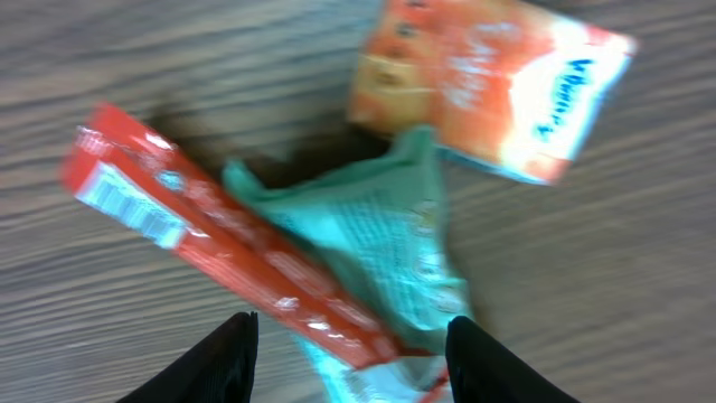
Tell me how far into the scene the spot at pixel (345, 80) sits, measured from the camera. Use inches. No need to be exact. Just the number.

5

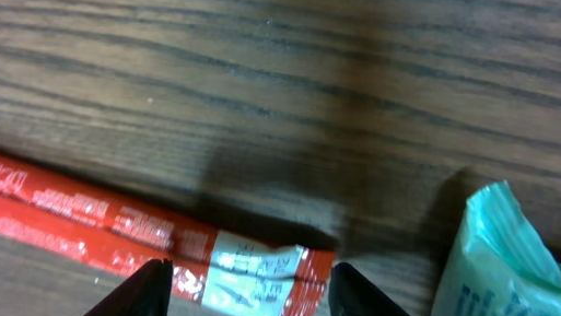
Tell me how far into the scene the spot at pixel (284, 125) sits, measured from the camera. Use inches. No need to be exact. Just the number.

4

